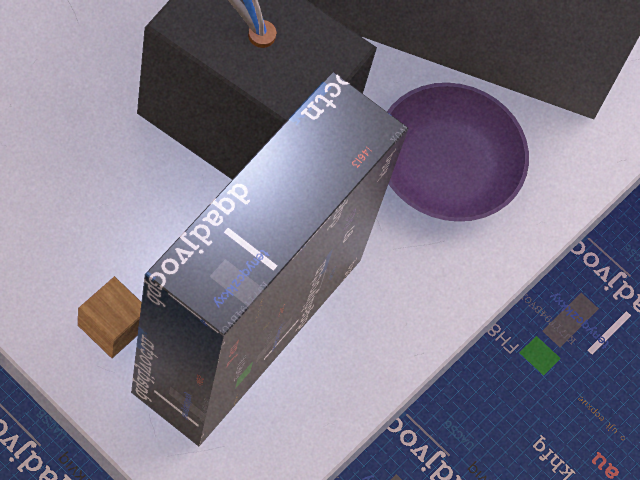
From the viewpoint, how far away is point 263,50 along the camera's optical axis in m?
1.256

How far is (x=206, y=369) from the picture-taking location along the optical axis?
1.150 meters

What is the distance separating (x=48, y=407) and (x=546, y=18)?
0.420m

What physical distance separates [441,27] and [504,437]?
99.0 centimetres

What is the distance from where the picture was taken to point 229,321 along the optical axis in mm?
1094

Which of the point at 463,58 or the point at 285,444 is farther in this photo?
the point at 463,58

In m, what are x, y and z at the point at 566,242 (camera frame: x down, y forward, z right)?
(0.002, 1.364, 0.172)

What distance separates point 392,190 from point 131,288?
0.644ft

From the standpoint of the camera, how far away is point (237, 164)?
1.325 metres

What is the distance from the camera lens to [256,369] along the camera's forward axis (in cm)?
126.2

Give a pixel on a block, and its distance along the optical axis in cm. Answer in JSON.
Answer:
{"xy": [111, 317], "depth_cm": 126.4}

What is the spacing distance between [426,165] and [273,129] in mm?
158

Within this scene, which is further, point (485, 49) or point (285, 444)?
point (485, 49)

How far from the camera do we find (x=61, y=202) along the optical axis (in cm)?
132.8

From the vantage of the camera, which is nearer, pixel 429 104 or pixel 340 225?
pixel 340 225

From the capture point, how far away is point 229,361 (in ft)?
3.800

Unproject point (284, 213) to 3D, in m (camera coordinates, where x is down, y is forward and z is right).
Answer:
(-0.015, 1.125, -0.020)

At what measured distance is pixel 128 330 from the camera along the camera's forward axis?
1267mm

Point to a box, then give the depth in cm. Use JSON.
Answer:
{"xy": [263, 257], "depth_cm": 111.2}
